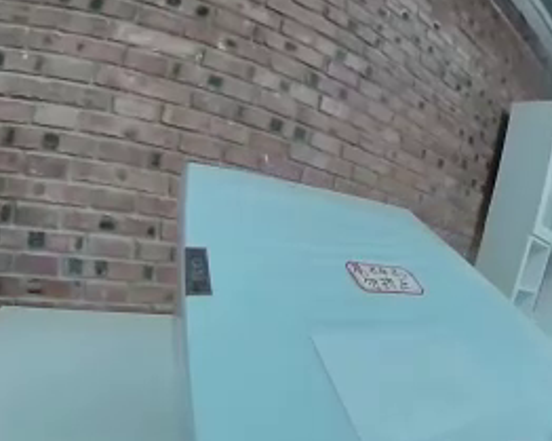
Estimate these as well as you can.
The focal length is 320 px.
Q: Give me the direct distance from the panel at (367, 380) to the spot at pixel (437, 87). Measure in centimetres. Format: JSON
A: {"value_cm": 139.6}
Q: Estimate depth: the spot at pixel (321, 266). Measure in centimetres. Format: JSON
A: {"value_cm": 12.5}
Q: does the spot at pixel (138, 228) exceed 200 cm in distance from the camera
Format: JSON
A: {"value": false}
Q: Roughly how far is the spot at pixel (477, 34) from the spot at pixel (321, 266) in the actual scene, in centimetres? Format: JSON
A: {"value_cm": 170.3}
Q: Compute the depth of the spot at pixel (477, 34) in camera coordinates. Measure in centimetres. Format: JSON
A: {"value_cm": 125.6}
Q: Length of the straight line joining the spot at pixel (159, 39) and the spot at pixel (426, 22), in centimetres? Format: JSON
A: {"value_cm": 98.0}
Q: How much is the distance from the spot at pixel (447, 127) to the spot at pixel (138, 228), in centimetres? Format: JSON
A: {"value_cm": 121.6}
Q: Is the spot at pixel (426, 22) less than 200 cm from the camera? Format: JSON
A: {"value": true}
